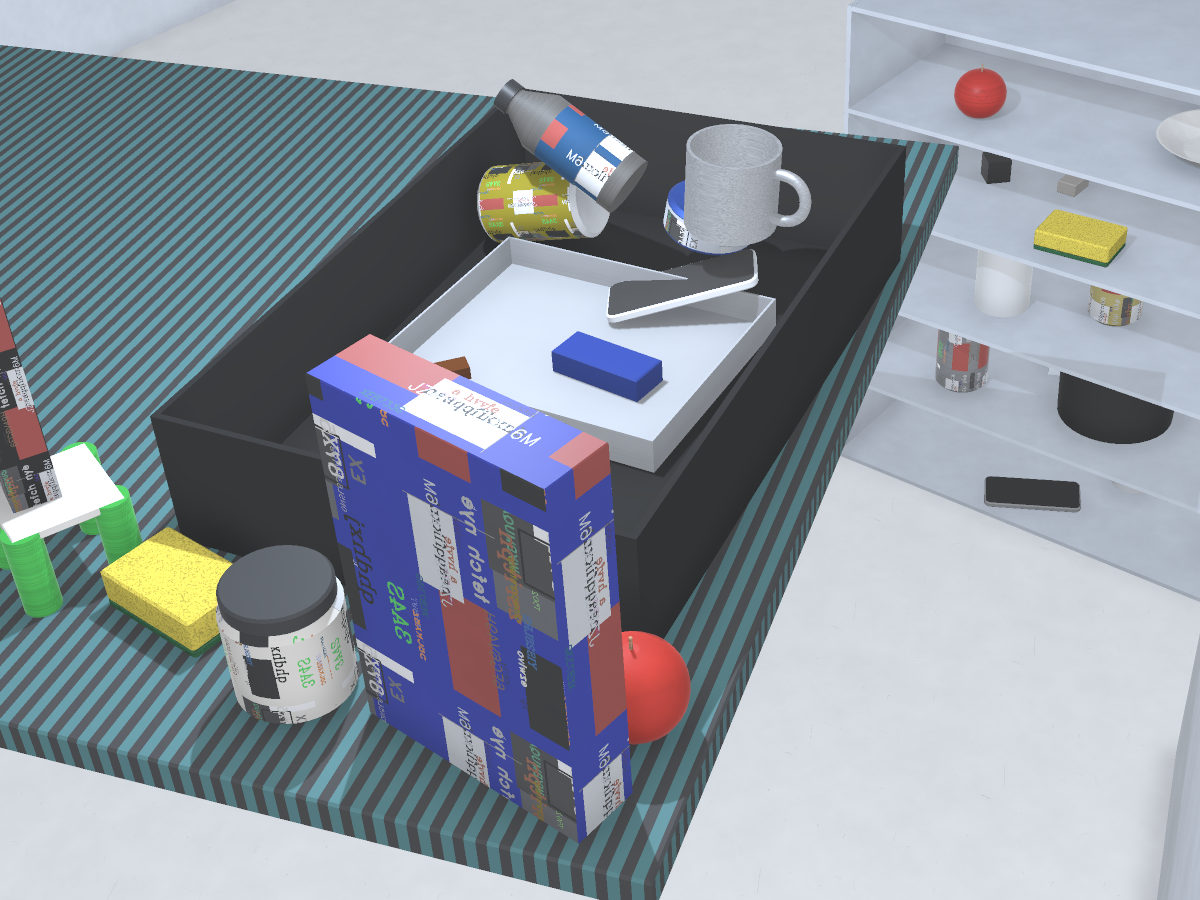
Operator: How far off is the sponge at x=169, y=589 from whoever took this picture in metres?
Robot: 1.27 metres
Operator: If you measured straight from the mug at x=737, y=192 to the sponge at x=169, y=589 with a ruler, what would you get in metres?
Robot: 0.58 metres
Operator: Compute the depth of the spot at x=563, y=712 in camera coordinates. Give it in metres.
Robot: 1.03 metres
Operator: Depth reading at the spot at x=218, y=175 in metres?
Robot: 1.87 metres
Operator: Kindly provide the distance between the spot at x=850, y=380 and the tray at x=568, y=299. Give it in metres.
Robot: 0.29 metres
